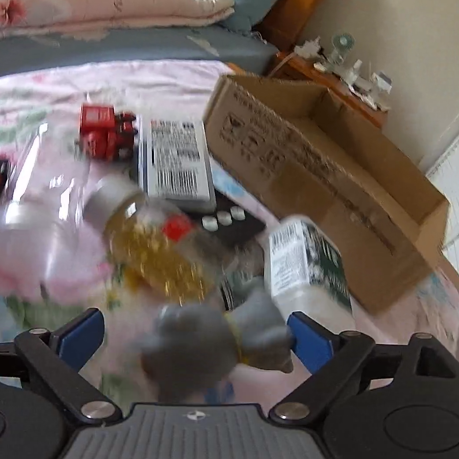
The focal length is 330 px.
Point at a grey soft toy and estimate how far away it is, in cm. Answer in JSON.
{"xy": [196, 345], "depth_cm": 11.8}
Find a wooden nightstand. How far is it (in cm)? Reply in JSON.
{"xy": [296, 69], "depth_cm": 105.0}
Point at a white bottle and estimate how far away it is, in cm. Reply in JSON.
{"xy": [306, 279], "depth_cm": 18.4}
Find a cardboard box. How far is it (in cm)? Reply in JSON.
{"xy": [306, 154], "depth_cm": 24.8}
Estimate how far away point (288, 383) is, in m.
0.19
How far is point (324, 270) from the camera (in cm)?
19.5
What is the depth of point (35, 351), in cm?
7.7
